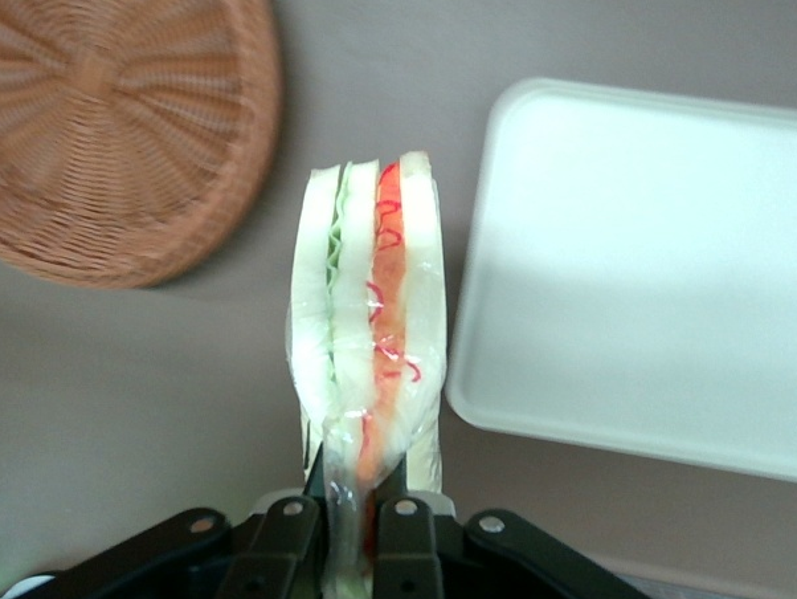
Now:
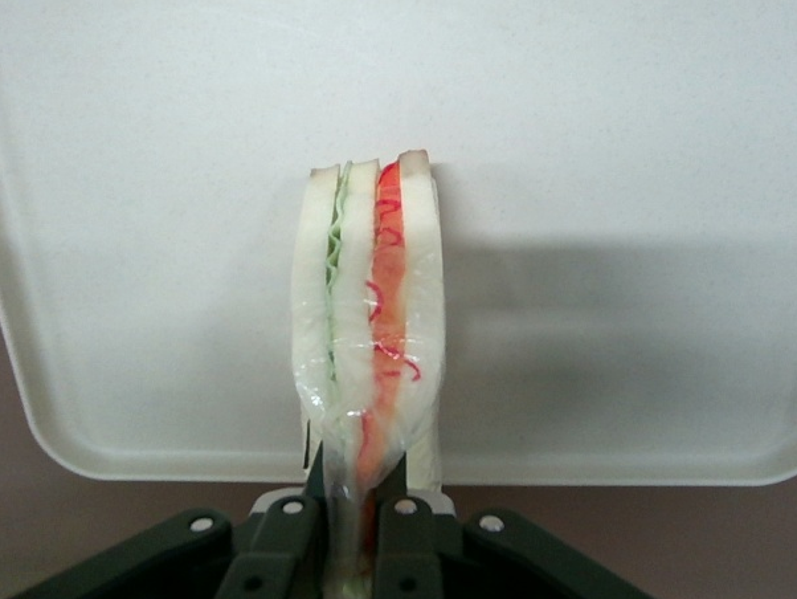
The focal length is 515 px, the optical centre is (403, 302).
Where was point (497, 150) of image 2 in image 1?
[779, 282]
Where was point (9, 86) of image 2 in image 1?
[514, 199]
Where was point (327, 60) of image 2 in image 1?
[701, 220]
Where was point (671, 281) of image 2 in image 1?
out of view
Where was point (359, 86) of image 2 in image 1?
[714, 236]
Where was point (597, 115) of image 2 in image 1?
out of view
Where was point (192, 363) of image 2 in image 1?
[556, 367]
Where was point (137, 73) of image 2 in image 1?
[590, 205]
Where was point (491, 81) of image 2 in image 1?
[788, 247]
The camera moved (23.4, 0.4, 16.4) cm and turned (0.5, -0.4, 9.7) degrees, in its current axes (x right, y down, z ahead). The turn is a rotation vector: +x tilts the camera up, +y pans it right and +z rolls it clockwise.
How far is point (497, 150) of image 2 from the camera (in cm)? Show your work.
In image 1: (779, 282)
Lens distortion: small
With the camera's turn undone = (779, 282) rotated by (-0.5, 0.4, -9.7) degrees = (776, 223)
Disparity in x = 776 - 497 = 279 px
Pixels from centre = 776 - 403 = 373 px
Depth = (focal length · move right - pixels from centre · move ahead) / disparity = (515 · 23.4 - 373 · 16.4) / 279 = (12051 - 6117.2) / 279 = 5933.8 / 279 = 21.3 cm
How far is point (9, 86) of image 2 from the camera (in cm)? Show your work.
In image 1: (514, 199)
Lens distortion: small
With the camera's turn undone = (514, 199) rotated by (-0.5, 0.4, -9.7) degrees = (499, 186)
Disparity in x = 499 - 9 = 490 px
Pixels from centre = 499 - 403 = 96 px
Depth = (focal length · move right - pixels from centre · move ahead) / disparity = (515 · 23.4 - 96 · 16.4) / 490 = (12051 - 1574.4) / 490 = 10476.6 / 490 = 21.4 cm
